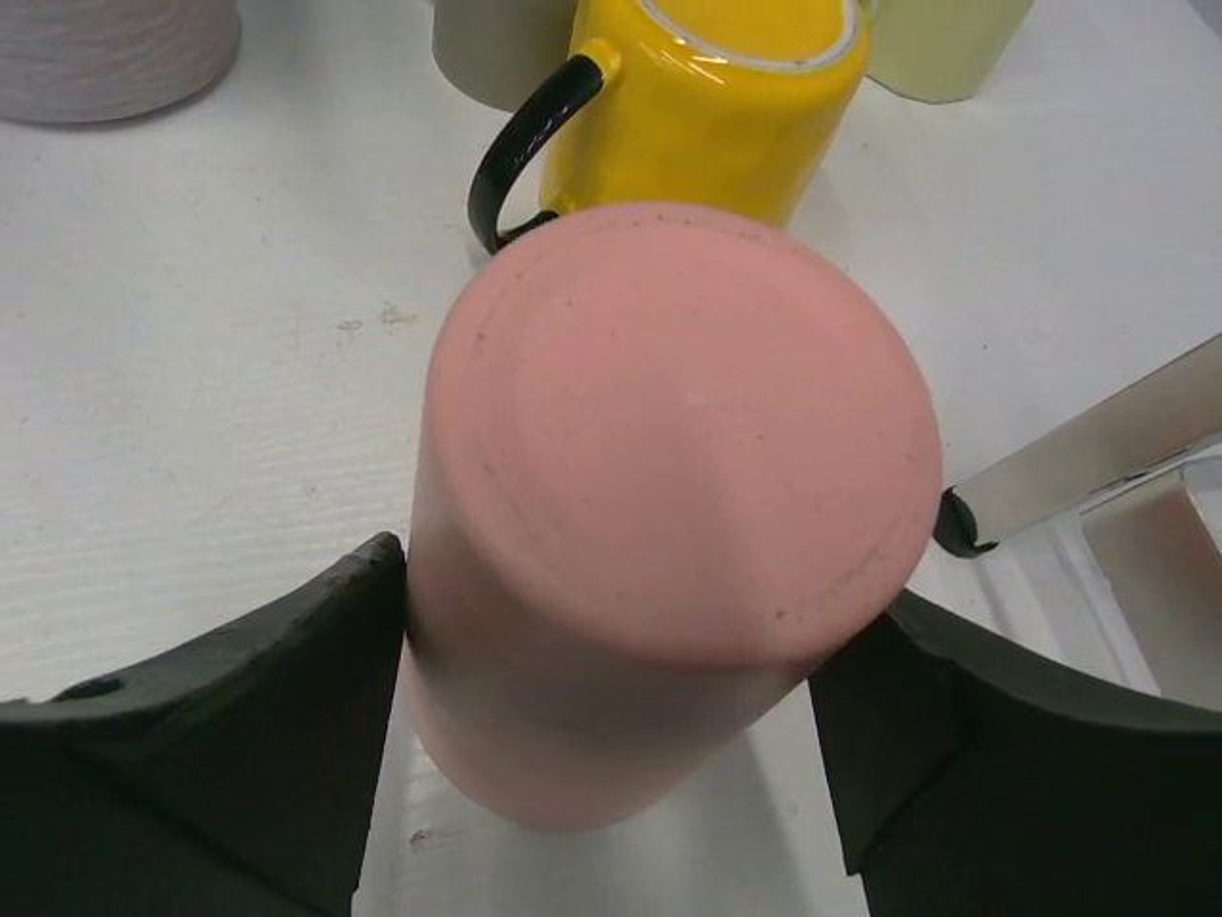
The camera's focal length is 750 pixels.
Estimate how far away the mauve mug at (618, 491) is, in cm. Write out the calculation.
Real span ≈ 5.8 cm
Edge pixels: (454, 303), (790, 688)
Span in pixels = √((790 - 454)² + (688 - 303)²) = 511 px
Distance from the camera = focal length · real span / span in pixels = 750 · 5.8 / 511 = 8.5 cm
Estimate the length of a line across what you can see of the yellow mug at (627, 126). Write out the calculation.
Real span ≈ 9.3 cm
Edge pixels: (506, 126), (837, 126)
Span in pixels = 837 - 506 = 331 px
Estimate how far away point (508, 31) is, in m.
0.26
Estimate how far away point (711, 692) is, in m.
0.08
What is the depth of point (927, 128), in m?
0.34
